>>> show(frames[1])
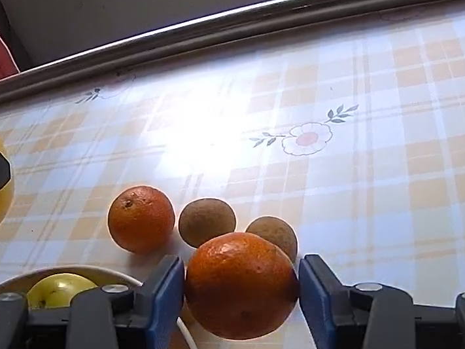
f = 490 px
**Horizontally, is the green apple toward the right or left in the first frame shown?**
left

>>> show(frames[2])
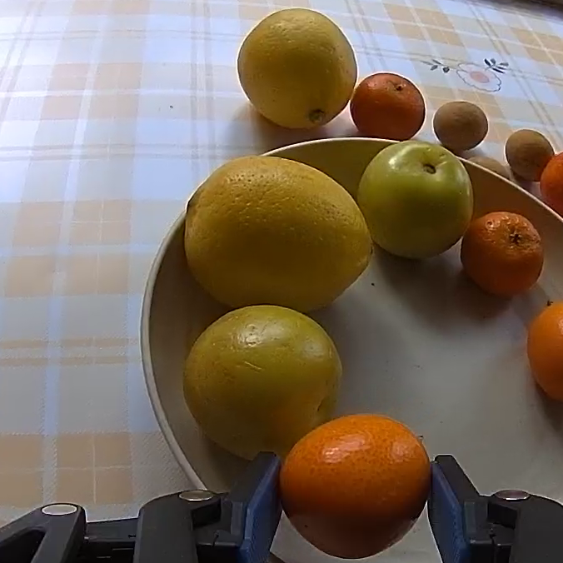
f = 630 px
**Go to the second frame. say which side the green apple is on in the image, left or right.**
right

